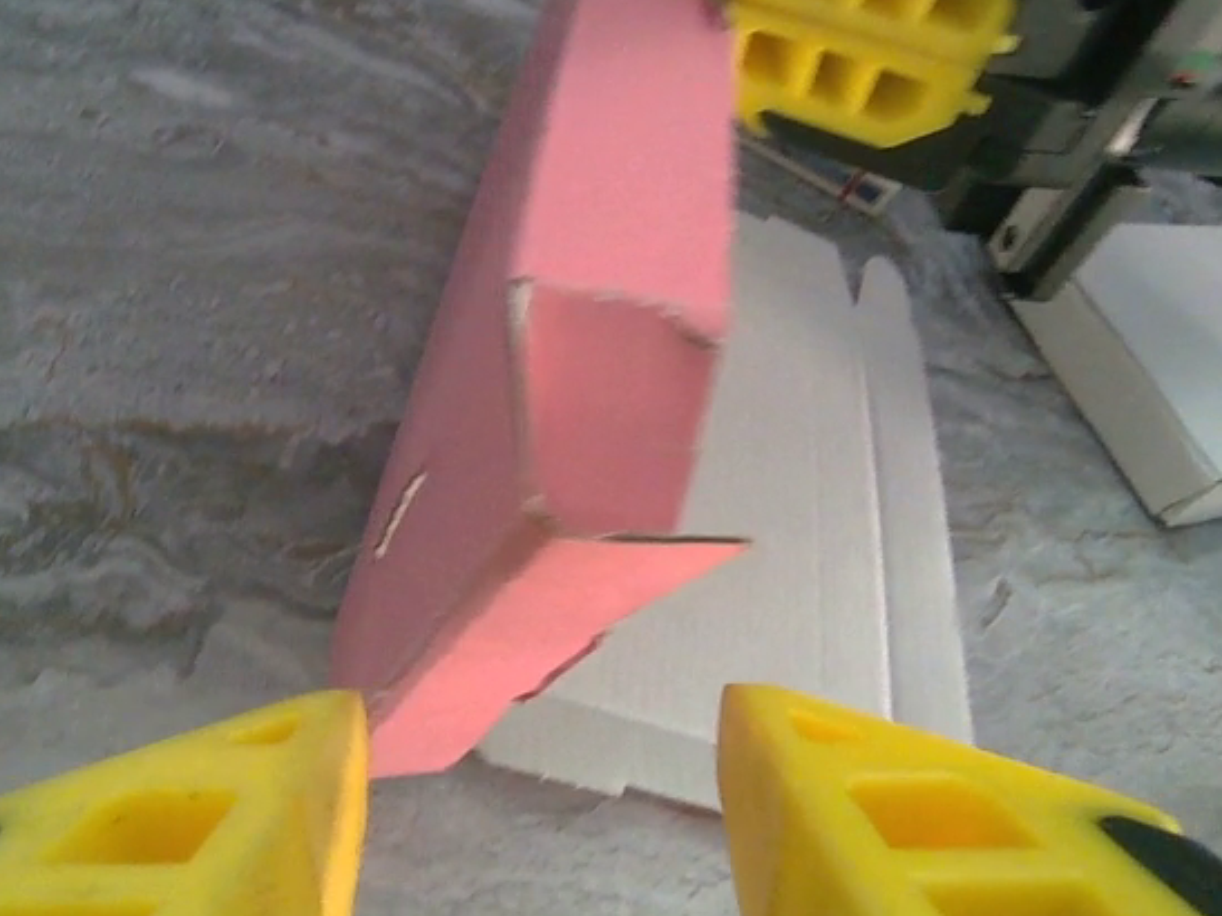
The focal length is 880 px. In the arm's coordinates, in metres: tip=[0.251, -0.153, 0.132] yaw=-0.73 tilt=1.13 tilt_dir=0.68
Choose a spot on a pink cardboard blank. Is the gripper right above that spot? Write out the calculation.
Pink cardboard blank: pixel (528, 503)
Going straight down, the gripper lands at: (353, 896)
Offset right in the picture: about -0.006 m, ignoring height (the point only appears right of the landing spot because of the viewpoint)
Offset up in the picture: about 0.020 m
Picture right, in the arm's axes = (cos(yaw), sin(yaw)) = (cos(-0.73), sin(-0.73)) = (0.745, -0.667)
Picture up, in the arm's axes = (-sin(yaw), cos(yaw)) = (0.667, 0.745)
Move = offset right * picture right + offset up * picture up = -0.006 * (0.745, -0.667) + 0.020 * (0.667, 0.745) = (0.009, 0.019) m
New position = tip + move = (0.251, -0.153) + (0.009, 0.019) = (0.260, -0.134) m
Length of the move = sqrt(0.009^2 + 0.019^2) = 0.021 m
Lined up (within 0.02 m)? 0.021 >= 0.02, so no
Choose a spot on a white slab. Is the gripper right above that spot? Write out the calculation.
White slab: pixel (791, 615)
Going straight down, the gripper lands at: (353, 896)
Offset right in the picture: about 0.119 m
Offset up in the picture: about 0.080 m
Picture right, in the arm's axes = (cos(yaw), sin(yaw)) = (cos(-0.73), sin(-0.73)) = (0.745, -0.667)
Picture up, in the arm's axes = (-sin(yaw), cos(yaw)) = (0.667, 0.745)
Move = offset right * picture right + offset up * picture up = 0.119 * (0.745, -0.667) + 0.080 * (0.667, 0.745) = (0.142, -0.020) m
New position = tip + move = (0.251, -0.153) + (0.142, -0.020) = (0.393, -0.173) m
Length of the move = sqrt(0.142^2 + (-0.020)^2) = 0.143 m
Lined up (within 0.02 m)? 0.143 >= 0.02, so no
